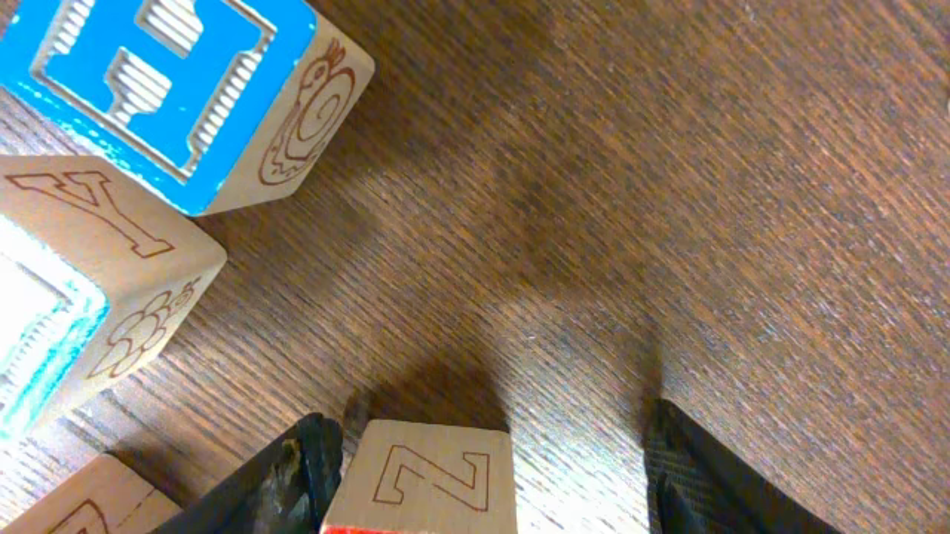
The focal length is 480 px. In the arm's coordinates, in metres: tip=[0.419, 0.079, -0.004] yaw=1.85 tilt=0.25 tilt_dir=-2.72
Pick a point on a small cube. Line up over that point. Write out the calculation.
Small cube: at (104, 503)
Spot straight below the gripper: (470, 438)
Error right in the image ≈ -0.074 m
Error up in the image ≈ -0.015 m
Image right, in the arm's axes = (cos(yaw), sin(yaw)) = (cos(1.85), sin(1.85)) = (-0.276, 0.961)
Image up, in the arm's axes = (-sin(yaw), cos(yaw)) = (-0.961, -0.276)
Move = error right · image right + error up · image up = -0.074 · (-0.276, 0.961) + (-0.015) · (-0.961, -0.276) = (0.035, -0.067) m
Target = tip + move = (0.419, 0.079) + (0.035, -0.067) = (0.454, 0.012) m
Length of the move = √(0.035² + (-0.067)²) = 0.076 m
Already lined up (within 0.02 m)? 0.076 ≥ 0.02, so no
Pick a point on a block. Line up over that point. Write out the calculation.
Block: at (202, 89)
Spot straight below the gripper: (470, 438)
Error right in the image ≈ -0.031 m
Error up in the image ≈ 0.061 m
Image right, in the arm's axes = (cos(yaw), sin(yaw)) = (cos(1.85), sin(1.85)) = (-0.276, 0.961)
Image up, in the arm's axes = (-sin(yaw), cos(yaw)) = (-0.961, -0.276)
Move = error right · image right + error up · image up = -0.031 · (-0.276, 0.961) + 0.061 · (-0.961, -0.276) = (-0.050, -0.047) m
Target = tip + move = (0.419, 0.079) + (-0.050, -0.047) = (0.369, 0.032) m
Length of the move = √((-0.050)² + (-0.047)²) = 0.069 m
Already lined up (within 0.02 m)? 0.069 ≥ 0.02, so no
